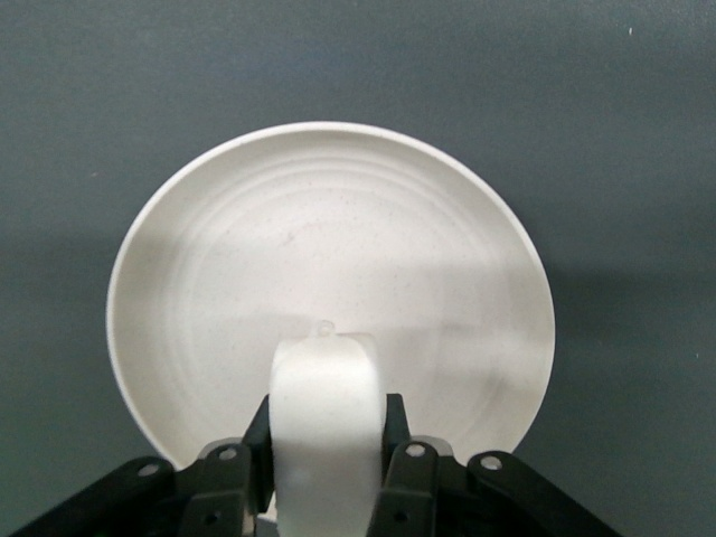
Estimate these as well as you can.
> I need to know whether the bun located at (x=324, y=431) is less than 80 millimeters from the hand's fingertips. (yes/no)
Yes
